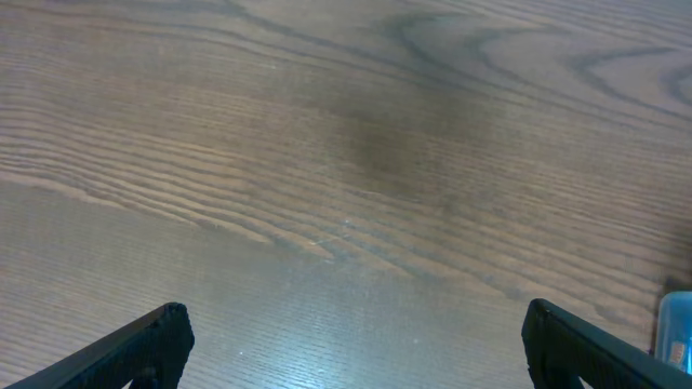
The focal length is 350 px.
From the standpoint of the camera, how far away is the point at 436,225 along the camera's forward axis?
0.335 m

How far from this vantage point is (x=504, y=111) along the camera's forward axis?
0.355m

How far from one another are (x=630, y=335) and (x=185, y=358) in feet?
1.214

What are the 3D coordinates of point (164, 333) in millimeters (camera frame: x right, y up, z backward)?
(-44, -33, -84)

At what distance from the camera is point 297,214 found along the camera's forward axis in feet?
1.127

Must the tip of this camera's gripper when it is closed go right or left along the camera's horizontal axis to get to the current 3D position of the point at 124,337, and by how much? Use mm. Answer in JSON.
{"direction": "left", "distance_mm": 45}

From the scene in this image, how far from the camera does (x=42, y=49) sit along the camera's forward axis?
39.9cm

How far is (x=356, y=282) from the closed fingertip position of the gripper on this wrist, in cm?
23.7

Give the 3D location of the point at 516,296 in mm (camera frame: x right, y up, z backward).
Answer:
(152, -92, -318)

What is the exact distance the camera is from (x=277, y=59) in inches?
15.00

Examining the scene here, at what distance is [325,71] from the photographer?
375mm

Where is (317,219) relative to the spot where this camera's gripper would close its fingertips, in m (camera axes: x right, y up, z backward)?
(-0.029, 0.010, -0.246)

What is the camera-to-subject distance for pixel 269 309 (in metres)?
0.326

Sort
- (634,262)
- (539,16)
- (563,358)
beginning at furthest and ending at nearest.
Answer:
1. (539,16)
2. (634,262)
3. (563,358)

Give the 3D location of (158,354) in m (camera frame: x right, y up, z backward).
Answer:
(-0.044, -0.037, -0.081)

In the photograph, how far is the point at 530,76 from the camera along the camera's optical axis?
362 mm

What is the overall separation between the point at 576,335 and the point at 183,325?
0.311 feet

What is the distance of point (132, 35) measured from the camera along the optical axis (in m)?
0.397

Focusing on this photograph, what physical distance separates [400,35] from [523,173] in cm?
19.5

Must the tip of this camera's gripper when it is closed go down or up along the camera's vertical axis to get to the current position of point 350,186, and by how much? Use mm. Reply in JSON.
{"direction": "up", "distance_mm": 42}

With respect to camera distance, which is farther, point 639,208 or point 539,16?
point 539,16

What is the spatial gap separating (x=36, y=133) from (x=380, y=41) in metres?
0.385

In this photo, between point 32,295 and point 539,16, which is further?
point 539,16

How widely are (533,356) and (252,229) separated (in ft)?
0.950

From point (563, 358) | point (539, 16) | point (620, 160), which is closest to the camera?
point (563, 358)

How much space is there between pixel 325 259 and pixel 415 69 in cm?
21.8
